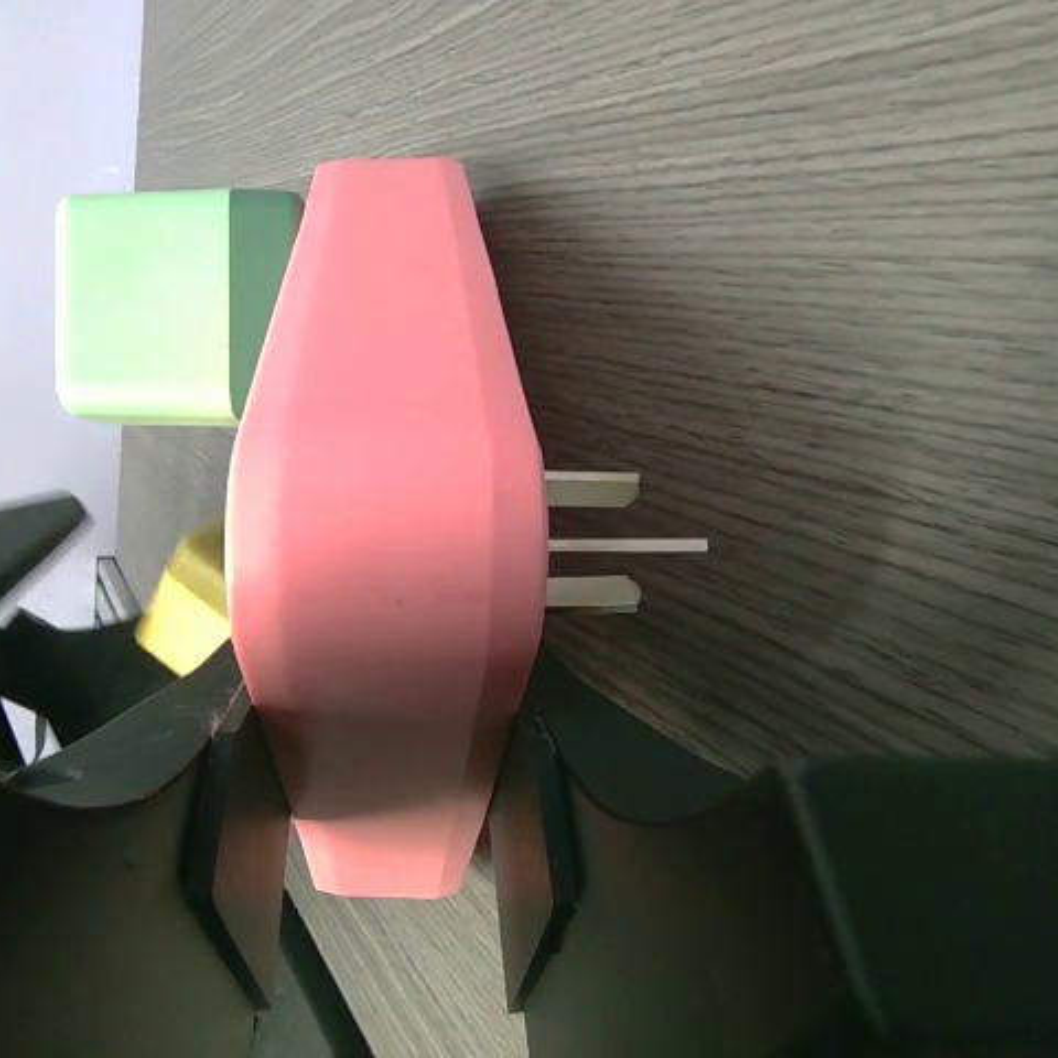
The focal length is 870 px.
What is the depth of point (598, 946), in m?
0.064
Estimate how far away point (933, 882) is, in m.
0.031
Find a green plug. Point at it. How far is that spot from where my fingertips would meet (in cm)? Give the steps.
Where the fingertips would meet: pixel (392, 632), depth ≈ 14.9 cm
Green plug: pixel (153, 305), depth ≈ 15.5 cm
Forward = object depth - fingertip depth = 15.5 - 14.9 = 0.6 cm
Right of the fingertips ≈ -4.3 cm
Down from the fingertips ≈ -5.8 cm
Straight-line distance = sqrt(forward^2 + right^2 + down^2) = sqrt(0.6^2 + (-4.3)^2 + (-5.8)^2) = 7.2 cm
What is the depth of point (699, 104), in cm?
13.2
